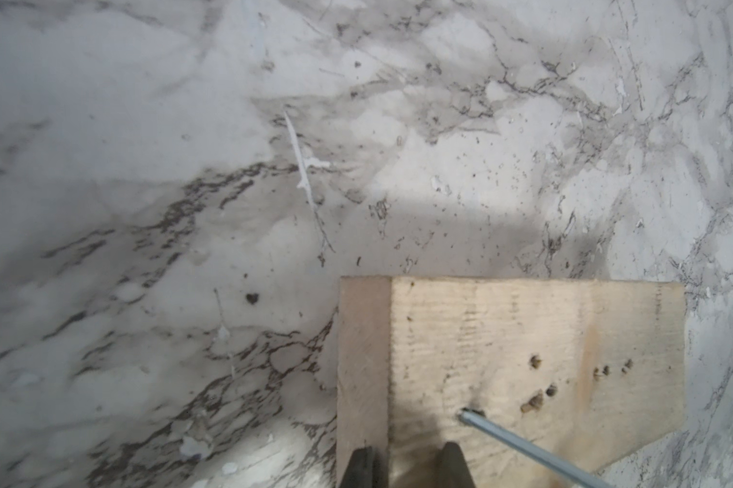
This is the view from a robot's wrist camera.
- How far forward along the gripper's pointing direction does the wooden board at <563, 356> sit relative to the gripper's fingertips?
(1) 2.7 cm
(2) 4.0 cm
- 1
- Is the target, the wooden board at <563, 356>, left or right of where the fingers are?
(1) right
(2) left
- 1
